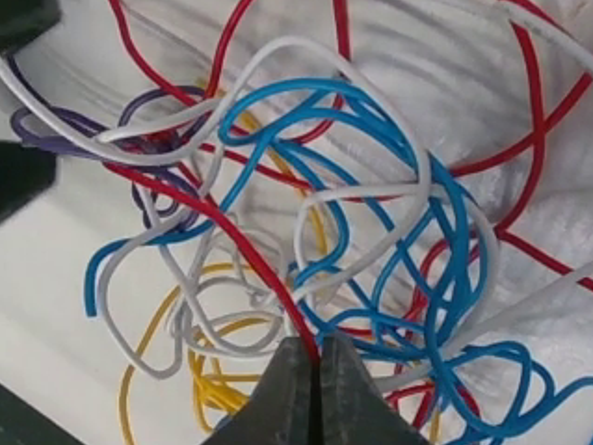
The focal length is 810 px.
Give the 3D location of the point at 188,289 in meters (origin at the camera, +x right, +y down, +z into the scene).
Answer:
(-0.029, 0.018, 0.215)

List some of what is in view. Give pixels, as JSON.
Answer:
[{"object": "red wire", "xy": [289, 308]}]

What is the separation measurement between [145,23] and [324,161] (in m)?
0.05

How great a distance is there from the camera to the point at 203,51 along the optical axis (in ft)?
0.59

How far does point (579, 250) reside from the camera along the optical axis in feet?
0.49

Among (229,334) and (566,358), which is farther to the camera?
(229,334)

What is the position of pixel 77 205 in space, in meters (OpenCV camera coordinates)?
(-0.069, -0.005, 0.255)

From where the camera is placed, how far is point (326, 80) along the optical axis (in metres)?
0.16

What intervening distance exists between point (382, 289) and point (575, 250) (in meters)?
0.05

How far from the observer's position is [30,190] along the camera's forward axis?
239 millimetres

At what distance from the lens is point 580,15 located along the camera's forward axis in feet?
0.41

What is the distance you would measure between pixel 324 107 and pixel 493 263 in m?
0.05

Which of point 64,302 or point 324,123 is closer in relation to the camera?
point 324,123

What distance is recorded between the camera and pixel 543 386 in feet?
0.58

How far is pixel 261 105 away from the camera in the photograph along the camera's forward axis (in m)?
0.18

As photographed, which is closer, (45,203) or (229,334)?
(229,334)

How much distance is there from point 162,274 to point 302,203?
8.1 cm

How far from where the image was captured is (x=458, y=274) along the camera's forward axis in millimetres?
160
